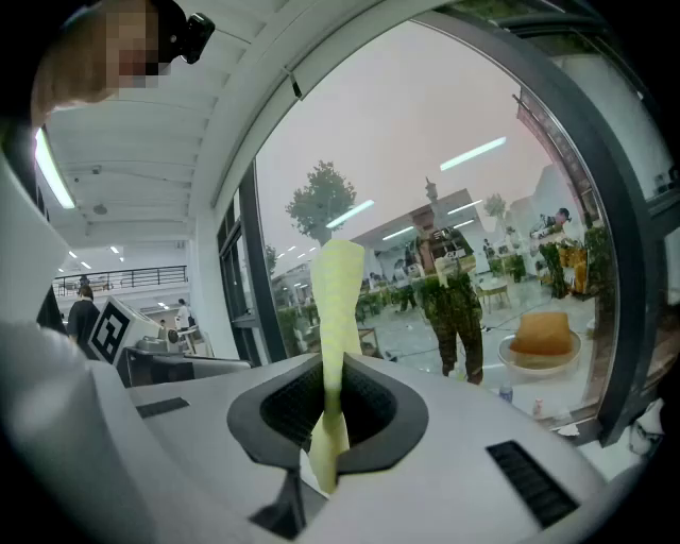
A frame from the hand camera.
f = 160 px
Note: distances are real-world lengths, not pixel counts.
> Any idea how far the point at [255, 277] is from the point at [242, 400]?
1.080 m
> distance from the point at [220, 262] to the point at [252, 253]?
0.954 m
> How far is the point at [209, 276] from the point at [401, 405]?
2.087 m
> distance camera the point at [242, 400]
0.073 m
